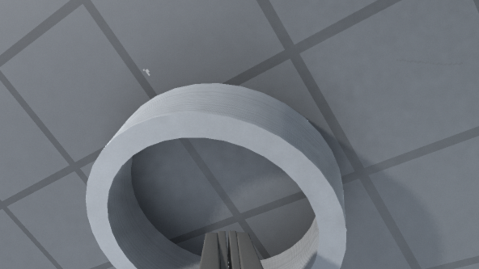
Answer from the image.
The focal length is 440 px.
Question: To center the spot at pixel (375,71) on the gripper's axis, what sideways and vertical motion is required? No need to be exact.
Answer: Right: 2 in, up: 2 in.

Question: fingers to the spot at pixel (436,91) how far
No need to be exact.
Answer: 3 in.

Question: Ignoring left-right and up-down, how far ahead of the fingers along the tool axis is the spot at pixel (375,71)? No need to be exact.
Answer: 1 in.

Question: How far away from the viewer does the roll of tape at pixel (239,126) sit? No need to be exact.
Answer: 5 in.

